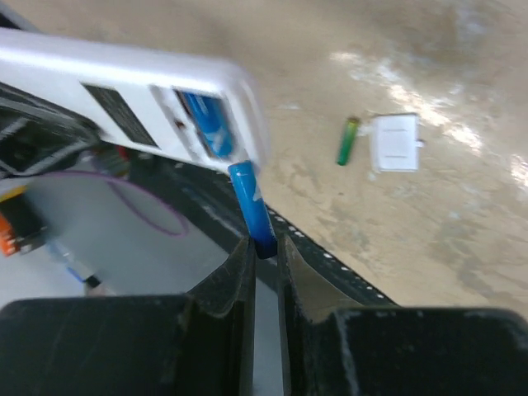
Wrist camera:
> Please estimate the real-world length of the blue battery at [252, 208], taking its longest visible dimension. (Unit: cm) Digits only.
4.3
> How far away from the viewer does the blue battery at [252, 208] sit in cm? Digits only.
13.2
